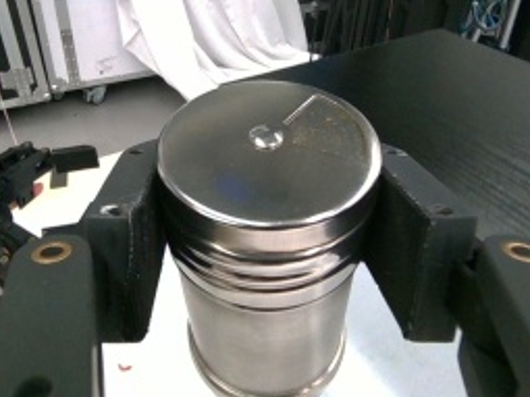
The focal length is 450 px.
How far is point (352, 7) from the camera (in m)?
1.354
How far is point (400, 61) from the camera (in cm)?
30.6
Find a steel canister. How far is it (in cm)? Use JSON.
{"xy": [267, 235], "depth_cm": 7.4}
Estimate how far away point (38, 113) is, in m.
1.885
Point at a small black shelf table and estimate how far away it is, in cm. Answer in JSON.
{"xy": [528, 131], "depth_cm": 23.4}
